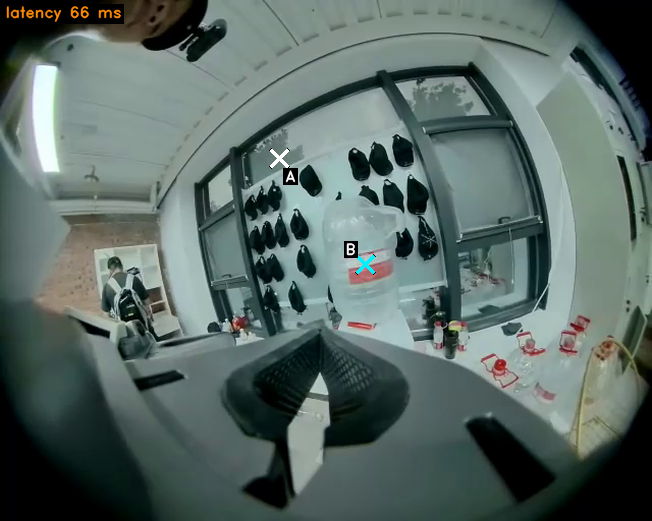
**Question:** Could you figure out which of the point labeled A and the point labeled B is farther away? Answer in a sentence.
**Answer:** Of the two, the point labeled A and the point labeled B, the farther is the point labeled A.

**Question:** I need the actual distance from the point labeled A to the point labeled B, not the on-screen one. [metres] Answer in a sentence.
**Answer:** From the point labeled A to the point labeled B it is 1.38 meters.

